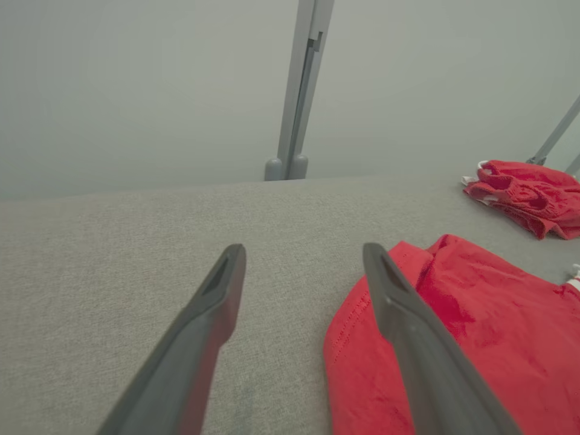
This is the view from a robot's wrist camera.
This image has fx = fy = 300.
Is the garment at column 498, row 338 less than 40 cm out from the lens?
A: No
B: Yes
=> B
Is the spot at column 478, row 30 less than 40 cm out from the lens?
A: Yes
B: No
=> B
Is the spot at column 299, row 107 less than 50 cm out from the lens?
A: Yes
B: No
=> B
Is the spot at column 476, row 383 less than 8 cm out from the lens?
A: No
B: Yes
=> B
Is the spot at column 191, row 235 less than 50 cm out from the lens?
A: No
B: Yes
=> B
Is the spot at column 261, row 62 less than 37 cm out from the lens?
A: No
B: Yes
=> A
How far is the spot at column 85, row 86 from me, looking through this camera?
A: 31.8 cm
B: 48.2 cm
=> B
